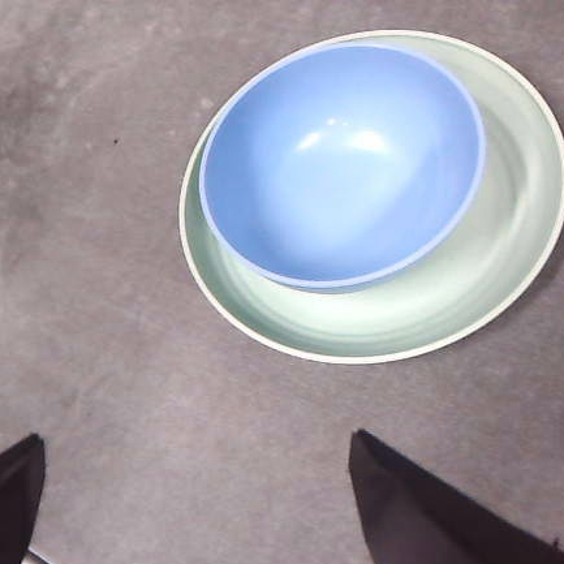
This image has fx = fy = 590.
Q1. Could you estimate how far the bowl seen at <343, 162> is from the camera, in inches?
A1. Looking through the camera, the bowl seen at <343, 162> is about 14.0 in away.

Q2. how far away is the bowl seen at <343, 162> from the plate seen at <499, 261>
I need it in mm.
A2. The bowl seen at <343, 162> lies at a distance from the plate seen at <499, 261> of about 107 mm.

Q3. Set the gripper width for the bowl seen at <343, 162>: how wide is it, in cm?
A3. The breadth of the bowl seen at <343, 162> is about 13.9 cm.

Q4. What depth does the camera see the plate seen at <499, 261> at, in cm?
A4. The distance between the lens and the plate seen at <499, 261> is 29.8 cm.

